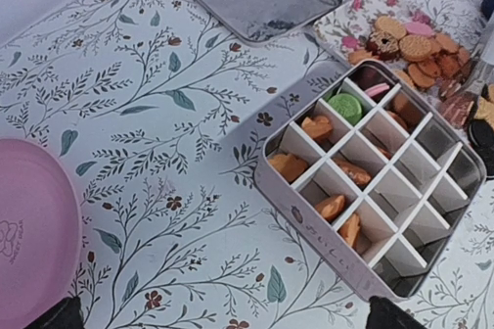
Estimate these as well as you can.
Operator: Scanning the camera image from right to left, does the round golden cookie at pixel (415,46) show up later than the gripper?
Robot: No
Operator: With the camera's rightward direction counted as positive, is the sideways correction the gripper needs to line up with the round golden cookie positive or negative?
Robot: Positive
